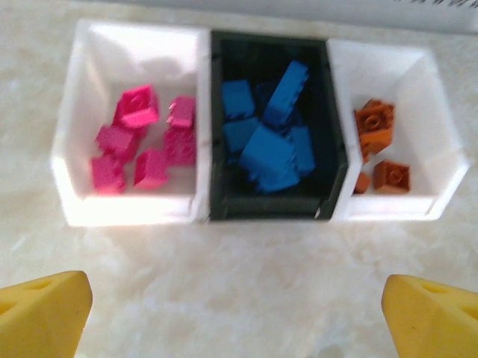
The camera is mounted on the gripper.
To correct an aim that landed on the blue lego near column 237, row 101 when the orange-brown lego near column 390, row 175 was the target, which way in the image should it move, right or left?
right
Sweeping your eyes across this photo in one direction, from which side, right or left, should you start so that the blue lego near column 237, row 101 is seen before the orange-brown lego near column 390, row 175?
left
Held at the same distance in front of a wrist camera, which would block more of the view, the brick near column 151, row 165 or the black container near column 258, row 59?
the black container
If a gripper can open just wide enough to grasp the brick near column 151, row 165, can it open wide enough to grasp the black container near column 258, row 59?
no
